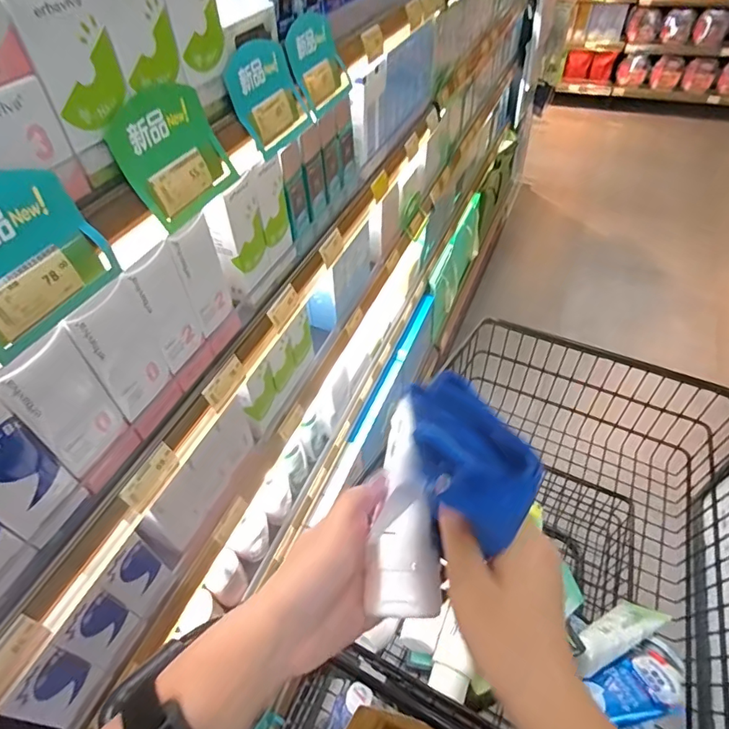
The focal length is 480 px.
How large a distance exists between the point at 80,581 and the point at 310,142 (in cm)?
56.3

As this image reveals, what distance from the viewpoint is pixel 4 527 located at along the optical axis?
1.192ft

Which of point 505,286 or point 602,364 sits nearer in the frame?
point 602,364

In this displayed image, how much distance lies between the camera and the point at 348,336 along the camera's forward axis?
0.911 metres

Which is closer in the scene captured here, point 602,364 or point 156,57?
point 156,57

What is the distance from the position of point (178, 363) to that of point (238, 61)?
0.997ft

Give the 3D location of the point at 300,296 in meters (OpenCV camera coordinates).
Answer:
(-0.090, -0.097, 0.683)

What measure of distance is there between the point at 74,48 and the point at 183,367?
0.286 m

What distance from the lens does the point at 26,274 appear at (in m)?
0.319

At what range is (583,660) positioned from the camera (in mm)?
536

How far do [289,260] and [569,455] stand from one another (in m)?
0.543

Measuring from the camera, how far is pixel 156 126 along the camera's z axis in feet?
1.293

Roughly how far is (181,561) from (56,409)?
11.79 inches

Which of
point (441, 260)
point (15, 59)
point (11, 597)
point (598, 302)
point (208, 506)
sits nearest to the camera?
point (15, 59)

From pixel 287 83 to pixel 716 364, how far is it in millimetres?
2099

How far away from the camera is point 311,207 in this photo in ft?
2.242

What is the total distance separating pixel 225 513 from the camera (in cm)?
65.7

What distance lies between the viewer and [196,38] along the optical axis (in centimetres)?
41.6

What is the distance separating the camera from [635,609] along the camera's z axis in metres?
0.634

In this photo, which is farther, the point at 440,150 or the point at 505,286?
the point at 505,286

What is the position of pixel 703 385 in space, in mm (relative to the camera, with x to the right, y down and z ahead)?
(466, 29, 661)

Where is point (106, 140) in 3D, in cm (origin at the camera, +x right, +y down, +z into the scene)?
(-19.3, -16.8, 35.9)

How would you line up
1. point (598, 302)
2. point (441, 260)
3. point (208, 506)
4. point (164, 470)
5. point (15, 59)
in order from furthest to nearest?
point (598, 302), point (441, 260), point (208, 506), point (164, 470), point (15, 59)
